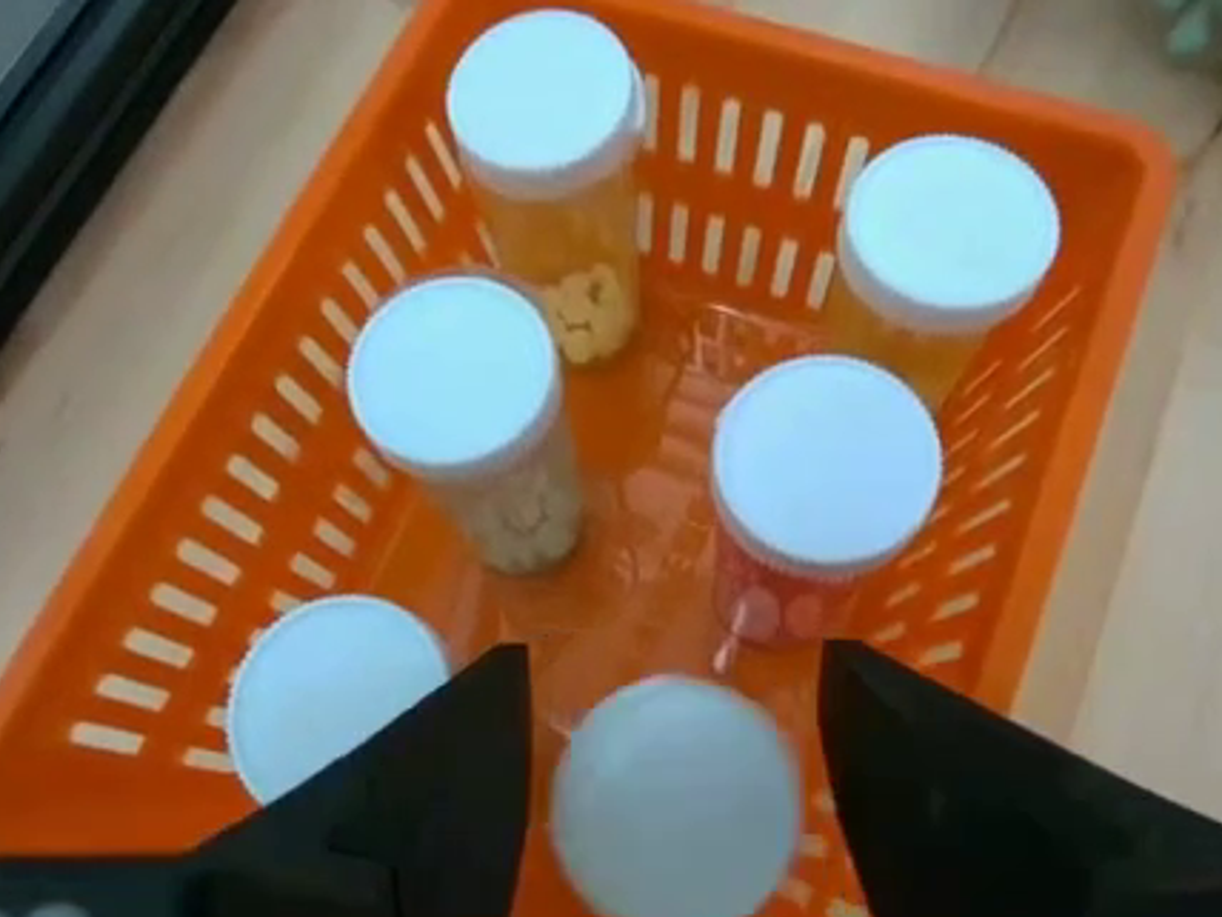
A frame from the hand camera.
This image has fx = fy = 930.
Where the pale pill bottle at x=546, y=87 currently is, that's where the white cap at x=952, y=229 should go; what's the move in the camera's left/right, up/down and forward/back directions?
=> 2.0 inches left / 0.9 inches up / 0.4 inches forward
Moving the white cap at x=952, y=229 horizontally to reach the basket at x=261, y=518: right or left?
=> left
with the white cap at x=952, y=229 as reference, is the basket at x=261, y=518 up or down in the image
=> down
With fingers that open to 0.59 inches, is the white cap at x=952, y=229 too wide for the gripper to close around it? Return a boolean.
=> true
